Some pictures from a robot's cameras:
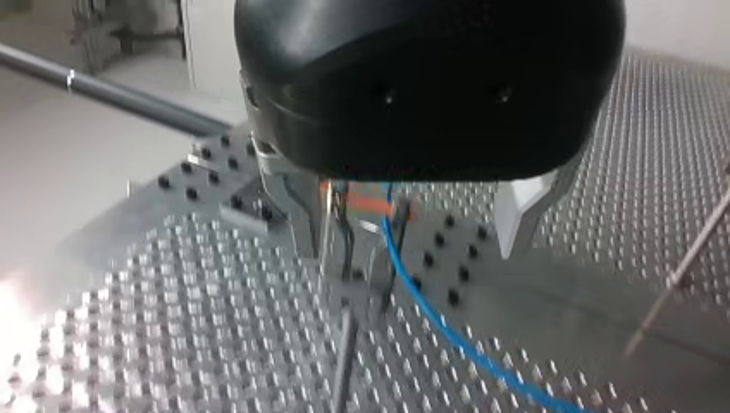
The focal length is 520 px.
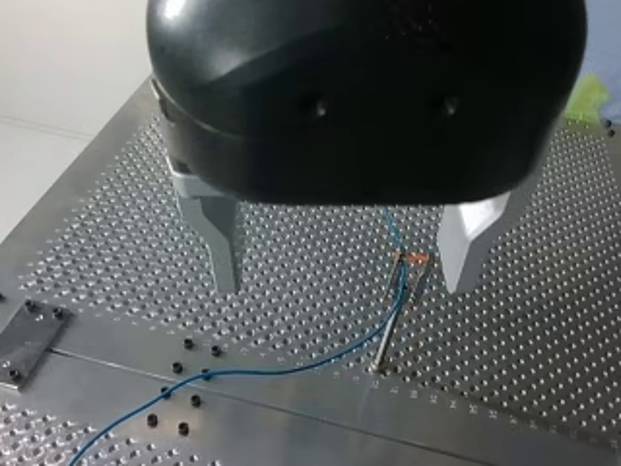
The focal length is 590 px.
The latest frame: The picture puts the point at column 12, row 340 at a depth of 582 mm.
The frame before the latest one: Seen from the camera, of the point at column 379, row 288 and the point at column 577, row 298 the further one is the point at column 577, row 298.
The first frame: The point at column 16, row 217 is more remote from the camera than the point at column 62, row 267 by 1082 mm.
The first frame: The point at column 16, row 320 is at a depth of 339 mm.
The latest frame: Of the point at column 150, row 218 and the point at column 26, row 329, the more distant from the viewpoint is the point at column 150, row 218.
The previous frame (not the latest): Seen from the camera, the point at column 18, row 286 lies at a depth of 361 mm.
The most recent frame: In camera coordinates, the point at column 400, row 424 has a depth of 570 mm.
